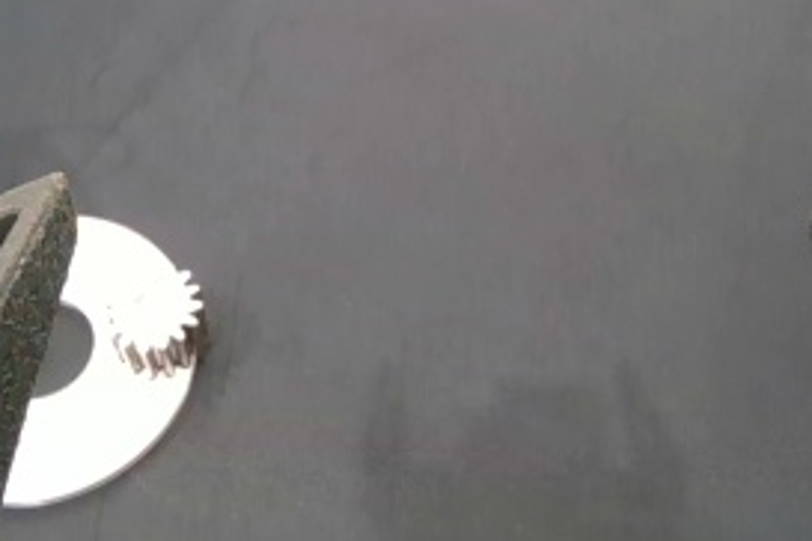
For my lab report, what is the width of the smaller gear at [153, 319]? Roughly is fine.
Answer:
approx. 0.04 metres
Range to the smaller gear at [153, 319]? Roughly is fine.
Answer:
approx. 0.41 metres
